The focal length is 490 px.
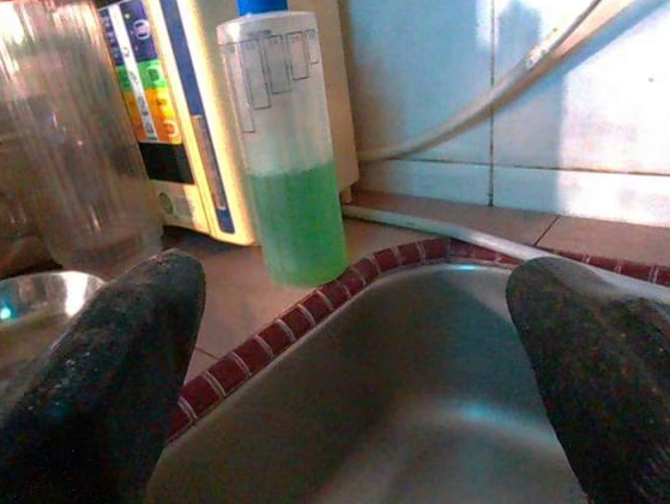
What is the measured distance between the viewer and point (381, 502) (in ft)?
1.14

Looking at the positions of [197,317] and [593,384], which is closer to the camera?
[593,384]

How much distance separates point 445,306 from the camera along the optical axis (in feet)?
1.20

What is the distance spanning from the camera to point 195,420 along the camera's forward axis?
25.0 cm

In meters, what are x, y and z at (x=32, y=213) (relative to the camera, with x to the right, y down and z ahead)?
(-0.256, -0.033, 0.398)

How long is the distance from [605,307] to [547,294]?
1.4cm

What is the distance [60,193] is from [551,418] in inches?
15.32

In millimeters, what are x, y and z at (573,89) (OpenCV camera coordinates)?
(175, -119, 353)

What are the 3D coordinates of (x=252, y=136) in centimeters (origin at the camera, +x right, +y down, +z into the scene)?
(-5.2, -7.3, 29.9)

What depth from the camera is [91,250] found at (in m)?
0.40

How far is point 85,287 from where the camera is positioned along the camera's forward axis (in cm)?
31.9

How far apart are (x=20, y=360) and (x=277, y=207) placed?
196mm

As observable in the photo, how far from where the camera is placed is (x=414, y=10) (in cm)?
40.1

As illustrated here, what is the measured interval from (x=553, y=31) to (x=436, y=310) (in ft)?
0.68

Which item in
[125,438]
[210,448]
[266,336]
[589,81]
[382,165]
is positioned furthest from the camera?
[382,165]

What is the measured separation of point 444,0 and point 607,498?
15.59 inches

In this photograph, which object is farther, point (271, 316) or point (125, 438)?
point (271, 316)

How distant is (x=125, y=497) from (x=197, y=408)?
0.651 feet

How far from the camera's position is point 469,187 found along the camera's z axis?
0.43 metres

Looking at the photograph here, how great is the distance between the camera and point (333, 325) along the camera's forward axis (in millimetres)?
329

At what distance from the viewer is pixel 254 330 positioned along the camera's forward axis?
30.2 centimetres

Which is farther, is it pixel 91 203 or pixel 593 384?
pixel 91 203

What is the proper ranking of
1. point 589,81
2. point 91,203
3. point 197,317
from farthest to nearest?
point 91,203 > point 589,81 > point 197,317
